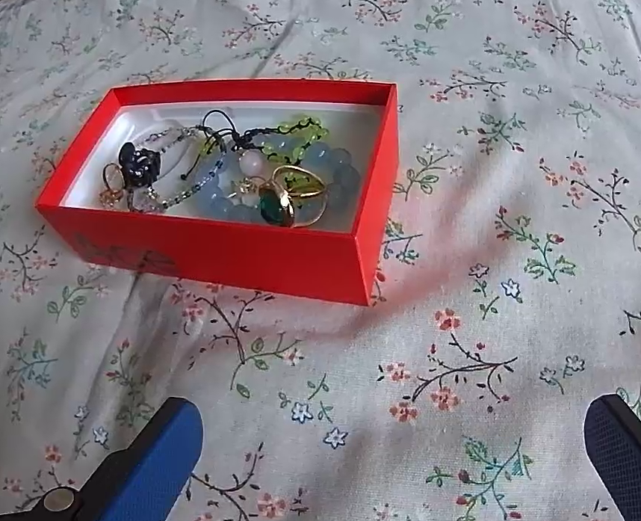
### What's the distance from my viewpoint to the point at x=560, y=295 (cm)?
roughly 19.8 cm

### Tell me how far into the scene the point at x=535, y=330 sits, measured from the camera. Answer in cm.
roughly 19.2 cm

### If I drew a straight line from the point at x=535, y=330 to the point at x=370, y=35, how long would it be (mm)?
roughly 281 mm

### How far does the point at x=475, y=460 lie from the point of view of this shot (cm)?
roughly 16.5 cm

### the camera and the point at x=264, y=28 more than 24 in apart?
nope

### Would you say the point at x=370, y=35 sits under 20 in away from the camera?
yep

